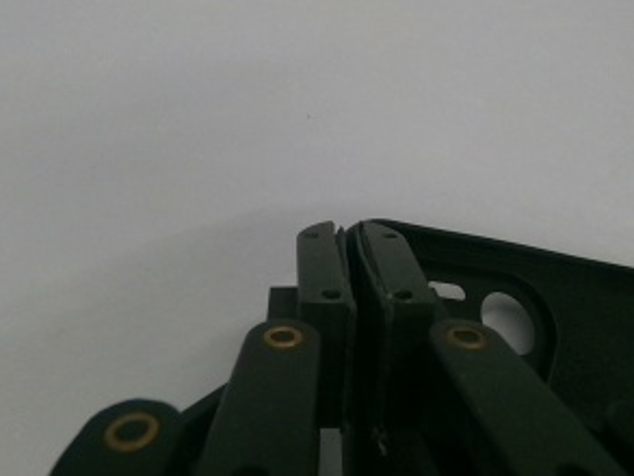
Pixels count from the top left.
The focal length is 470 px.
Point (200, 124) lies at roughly 6 inches from the camera.
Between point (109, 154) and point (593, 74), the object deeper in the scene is point (593, 74).
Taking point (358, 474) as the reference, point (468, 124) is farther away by 4 inches.
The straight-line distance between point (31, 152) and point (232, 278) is 3 inches.
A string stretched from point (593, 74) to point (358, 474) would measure 8 inches.
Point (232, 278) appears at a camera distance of 5 inches.
